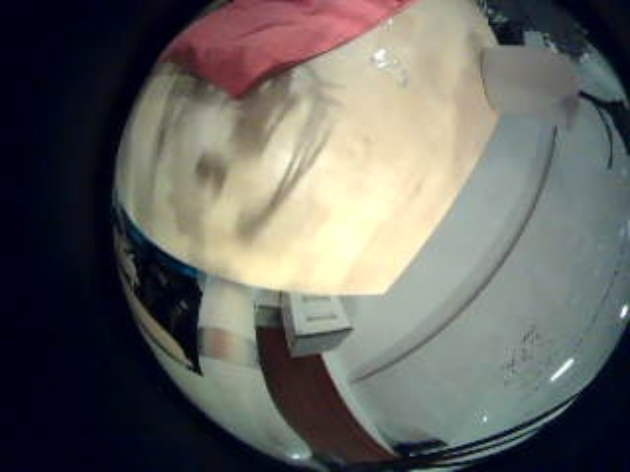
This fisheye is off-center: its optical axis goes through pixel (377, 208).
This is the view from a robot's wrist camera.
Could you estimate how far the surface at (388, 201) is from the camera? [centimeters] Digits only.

22.4

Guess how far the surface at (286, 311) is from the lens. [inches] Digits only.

32.9

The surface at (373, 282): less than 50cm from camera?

Yes

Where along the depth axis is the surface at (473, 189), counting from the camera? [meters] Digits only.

0.690

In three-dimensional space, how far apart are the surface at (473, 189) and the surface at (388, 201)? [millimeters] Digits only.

679

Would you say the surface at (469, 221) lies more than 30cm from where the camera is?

Yes

